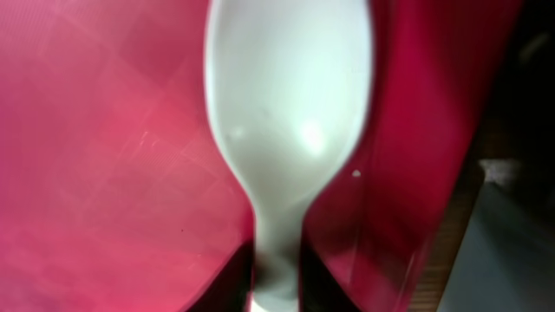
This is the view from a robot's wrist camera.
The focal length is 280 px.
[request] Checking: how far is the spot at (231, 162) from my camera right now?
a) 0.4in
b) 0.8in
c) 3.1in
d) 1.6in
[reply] c) 3.1in
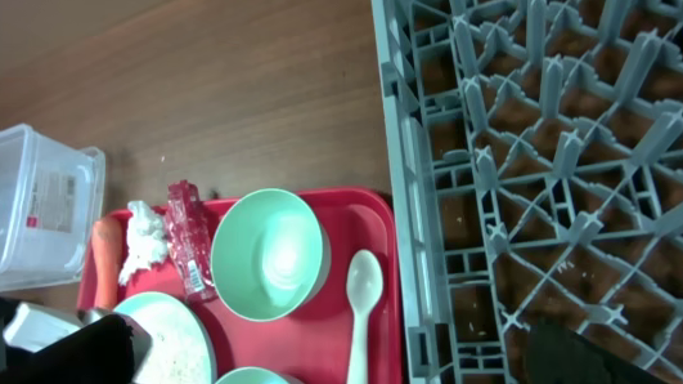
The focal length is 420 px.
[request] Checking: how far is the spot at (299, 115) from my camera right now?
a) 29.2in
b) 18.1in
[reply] b) 18.1in
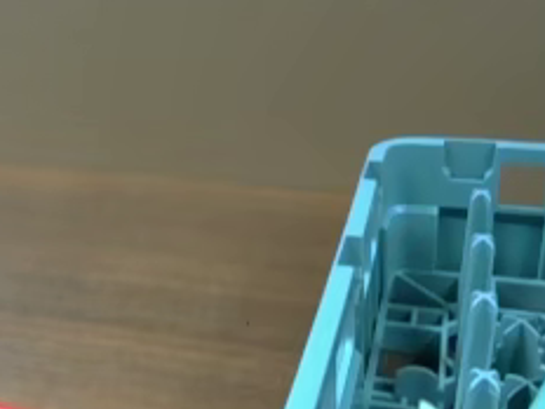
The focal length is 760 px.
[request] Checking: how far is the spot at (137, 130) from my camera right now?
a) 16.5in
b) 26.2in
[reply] b) 26.2in
